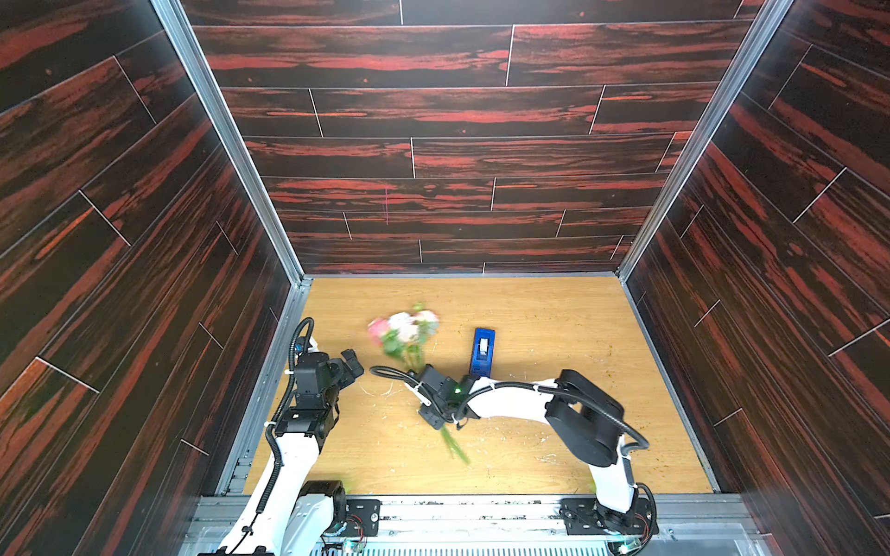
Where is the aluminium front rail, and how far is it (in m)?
(730, 525), 0.741 m
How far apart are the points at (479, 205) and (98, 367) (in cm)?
90.6
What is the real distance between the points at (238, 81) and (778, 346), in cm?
127.9
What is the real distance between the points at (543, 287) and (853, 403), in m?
0.75
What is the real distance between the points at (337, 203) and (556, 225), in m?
0.68
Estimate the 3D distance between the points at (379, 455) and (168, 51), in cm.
99.8
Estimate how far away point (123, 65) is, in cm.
58.7
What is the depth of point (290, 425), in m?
0.57
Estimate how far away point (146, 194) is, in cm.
63.4
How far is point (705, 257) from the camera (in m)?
0.86
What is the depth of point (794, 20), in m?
0.66
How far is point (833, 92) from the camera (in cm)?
57.1
